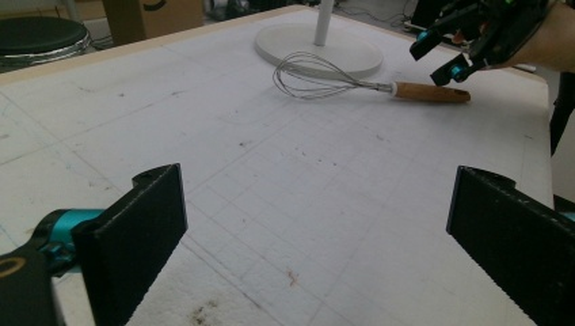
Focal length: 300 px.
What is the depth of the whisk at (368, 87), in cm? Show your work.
True size ~ 22.0 cm
Opposite edges: (275, 69), (435, 101)
Size in the image = sqrt((435 - 275)**2 + (101 - 69)**2) = 163 px
Depth = focal length * true size / size in the image = 300 * 22.0 / 163 = 40.5 cm
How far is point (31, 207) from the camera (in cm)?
19.9
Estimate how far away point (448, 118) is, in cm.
37.0
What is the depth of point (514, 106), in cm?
42.3
